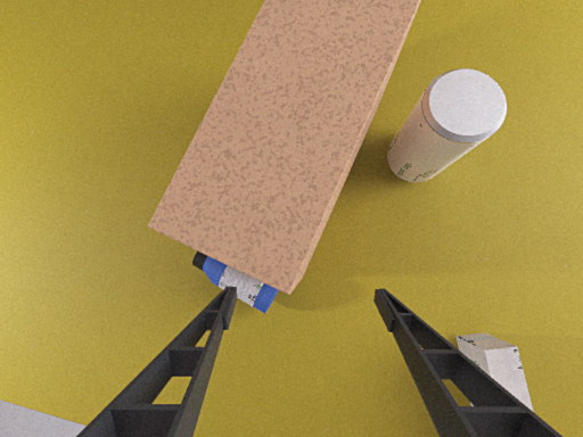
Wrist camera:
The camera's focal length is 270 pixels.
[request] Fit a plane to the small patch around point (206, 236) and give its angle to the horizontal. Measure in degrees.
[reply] 0
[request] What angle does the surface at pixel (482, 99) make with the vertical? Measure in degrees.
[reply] 90
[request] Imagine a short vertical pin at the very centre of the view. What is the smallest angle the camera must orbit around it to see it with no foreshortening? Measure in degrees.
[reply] 80
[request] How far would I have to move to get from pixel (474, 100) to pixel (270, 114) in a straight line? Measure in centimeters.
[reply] 17
